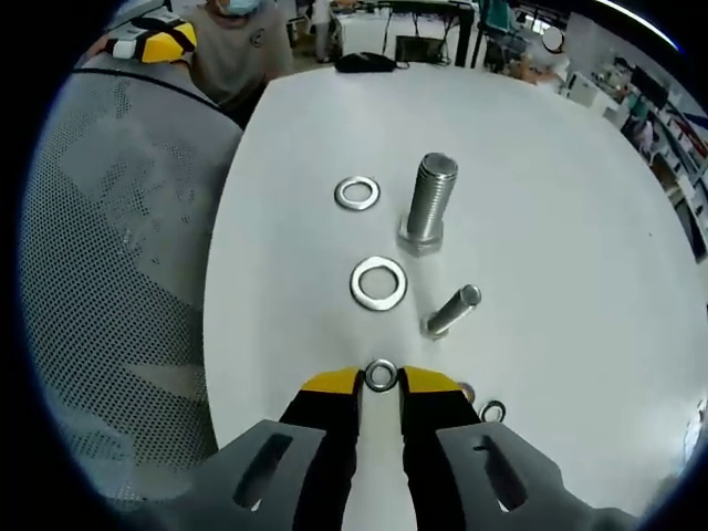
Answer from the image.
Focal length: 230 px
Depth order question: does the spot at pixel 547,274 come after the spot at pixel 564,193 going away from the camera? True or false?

false

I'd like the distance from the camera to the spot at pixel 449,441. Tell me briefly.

The spot at pixel 449,441 has a depth from the camera of 5.2 cm.

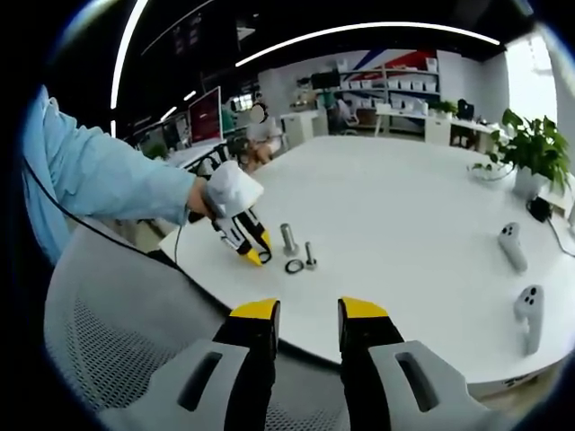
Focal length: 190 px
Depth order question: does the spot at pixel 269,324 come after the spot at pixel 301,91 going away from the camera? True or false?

false

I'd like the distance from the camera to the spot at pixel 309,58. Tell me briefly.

The spot at pixel 309,58 has a depth from the camera of 406.4 cm.

